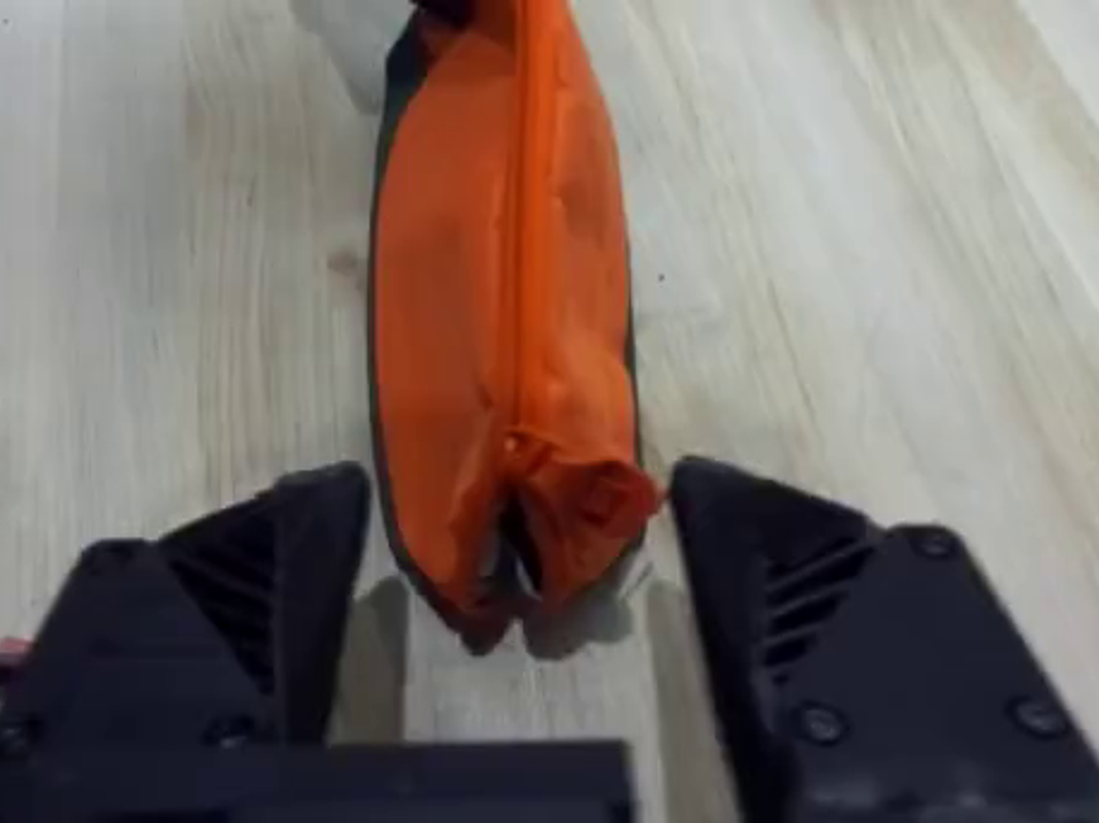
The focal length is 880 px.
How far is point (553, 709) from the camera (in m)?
0.247
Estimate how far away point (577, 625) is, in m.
0.258
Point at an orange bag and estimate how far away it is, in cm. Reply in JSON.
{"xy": [500, 289], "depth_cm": 21.0}
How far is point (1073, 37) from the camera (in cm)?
38.6
